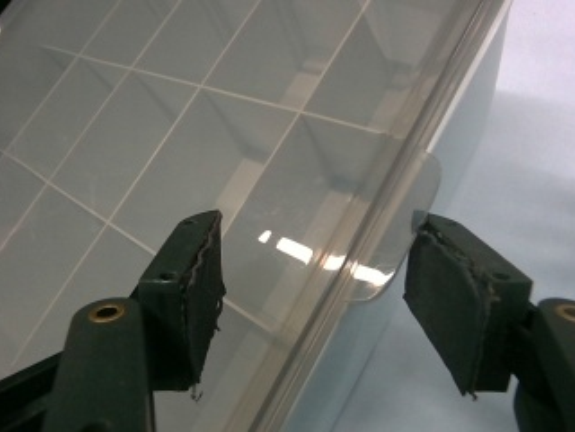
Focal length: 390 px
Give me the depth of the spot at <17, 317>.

~17.3 cm

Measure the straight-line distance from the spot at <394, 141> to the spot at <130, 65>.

~18.0 cm

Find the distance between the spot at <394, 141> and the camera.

~11.3 cm

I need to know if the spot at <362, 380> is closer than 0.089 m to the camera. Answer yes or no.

no

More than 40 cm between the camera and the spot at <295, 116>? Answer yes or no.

no

